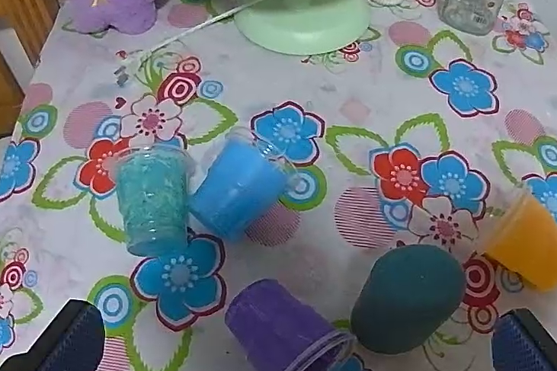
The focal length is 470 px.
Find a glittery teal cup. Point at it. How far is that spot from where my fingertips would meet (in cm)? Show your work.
Where the fingertips would meet: pixel (293, 291), depth ≈ 13.1 cm
Glittery teal cup: pixel (152, 199), depth ≈ 36.8 cm
Ahead = object depth − fingertip depth = 36.8 − 13.1 = 23.7 cm
Right of the fingertips ≈ -11.6 cm
Down from the fingertips ≈ -1.1 cm
Distance = √(ahead² + right² + down²) = √(23.7² + (-11.6)² + (-1.1)²) = 26.4 cm
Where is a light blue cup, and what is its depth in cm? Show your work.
Position in the image: (241, 188)
Edge pixels: (207, 228), (265, 154)
Apparent size = √((265 − 207)² + (228 − 154)²) = 94 px
Actual size ≈ 7.6 cm
Depth = focal length × actual size ÷ apparent size = 470 × 7.6 ÷ 94 = 38.0 cm
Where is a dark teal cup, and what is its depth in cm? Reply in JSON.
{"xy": [405, 298], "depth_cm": 27.7}
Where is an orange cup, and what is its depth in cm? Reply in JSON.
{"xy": [531, 244], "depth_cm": 34.8}
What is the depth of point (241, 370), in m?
0.35
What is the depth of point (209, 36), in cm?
56.6
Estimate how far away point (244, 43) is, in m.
0.56
